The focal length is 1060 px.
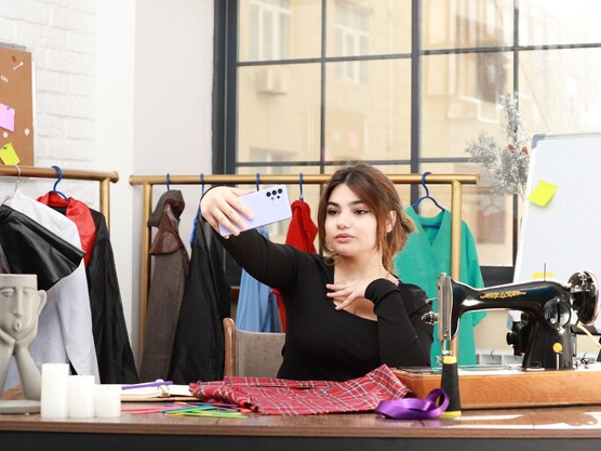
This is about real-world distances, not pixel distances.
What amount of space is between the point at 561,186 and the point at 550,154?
0.13 meters

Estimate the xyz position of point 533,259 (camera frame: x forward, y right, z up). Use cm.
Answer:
(368, 81, -12)

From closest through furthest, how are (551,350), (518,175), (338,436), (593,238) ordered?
1. (338,436)
2. (551,350)
3. (593,238)
4. (518,175)

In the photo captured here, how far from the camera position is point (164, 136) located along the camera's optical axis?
4.48 metres

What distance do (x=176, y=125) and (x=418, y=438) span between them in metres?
2.88

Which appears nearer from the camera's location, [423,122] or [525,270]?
[525,270]

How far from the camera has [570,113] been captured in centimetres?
433

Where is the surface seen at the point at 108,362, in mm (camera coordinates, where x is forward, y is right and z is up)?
(3826, -689, -493)

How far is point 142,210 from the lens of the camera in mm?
4310

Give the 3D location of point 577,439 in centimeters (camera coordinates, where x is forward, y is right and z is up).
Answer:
(191, 50, -39)

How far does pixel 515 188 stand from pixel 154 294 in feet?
4.93

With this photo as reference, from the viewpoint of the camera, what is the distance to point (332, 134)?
15.4ft

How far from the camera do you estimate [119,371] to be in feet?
12.6

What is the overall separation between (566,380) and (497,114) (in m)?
2.31

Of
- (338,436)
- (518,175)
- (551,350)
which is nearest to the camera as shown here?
(338,436)

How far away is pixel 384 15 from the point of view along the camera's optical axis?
4646 millimetres

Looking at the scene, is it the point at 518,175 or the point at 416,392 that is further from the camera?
the point at 518,175

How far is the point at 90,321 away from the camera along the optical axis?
3.68 m

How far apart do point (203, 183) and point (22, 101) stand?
0.74m

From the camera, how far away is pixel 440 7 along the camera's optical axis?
456 centimetres

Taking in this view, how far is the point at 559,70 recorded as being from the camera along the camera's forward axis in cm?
438

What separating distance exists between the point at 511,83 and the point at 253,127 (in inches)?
46.0
